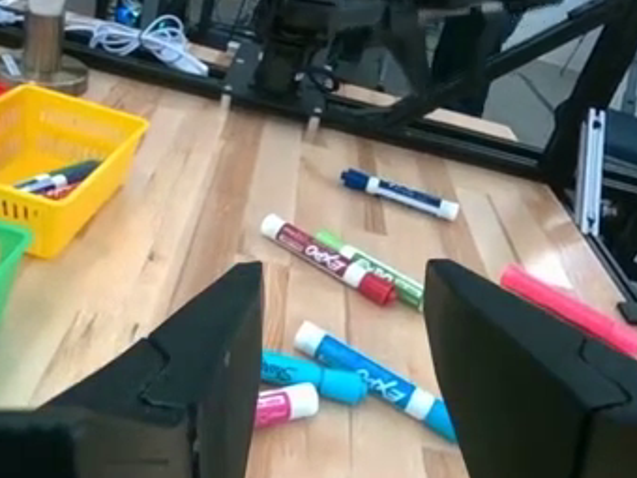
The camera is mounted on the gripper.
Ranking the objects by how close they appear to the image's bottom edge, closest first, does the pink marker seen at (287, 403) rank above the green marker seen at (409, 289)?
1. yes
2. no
1. yes
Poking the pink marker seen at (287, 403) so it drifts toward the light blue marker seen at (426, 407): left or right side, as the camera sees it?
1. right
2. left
2. left
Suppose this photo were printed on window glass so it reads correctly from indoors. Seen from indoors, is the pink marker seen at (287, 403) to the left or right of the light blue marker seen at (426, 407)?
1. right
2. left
2. left
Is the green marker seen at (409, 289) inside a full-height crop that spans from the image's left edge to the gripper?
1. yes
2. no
2. no
